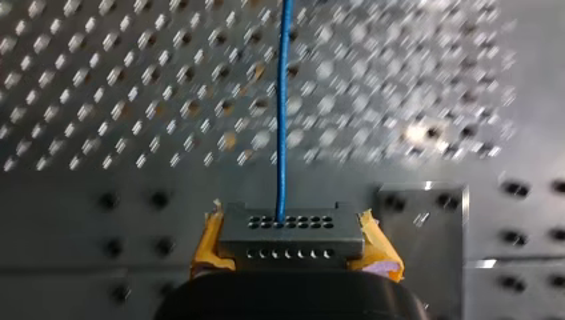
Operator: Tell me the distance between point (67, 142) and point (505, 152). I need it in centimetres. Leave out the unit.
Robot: 25.7
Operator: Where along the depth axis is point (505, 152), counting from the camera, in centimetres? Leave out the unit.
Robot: 23.5
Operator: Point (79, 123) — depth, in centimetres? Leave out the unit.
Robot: 23.5
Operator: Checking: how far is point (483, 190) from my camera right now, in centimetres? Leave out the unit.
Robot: 23.9
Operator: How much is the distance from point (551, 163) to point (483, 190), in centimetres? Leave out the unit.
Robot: 4.2
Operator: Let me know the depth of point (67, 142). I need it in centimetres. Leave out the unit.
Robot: 23.7
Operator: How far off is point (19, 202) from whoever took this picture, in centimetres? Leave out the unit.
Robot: 24.3
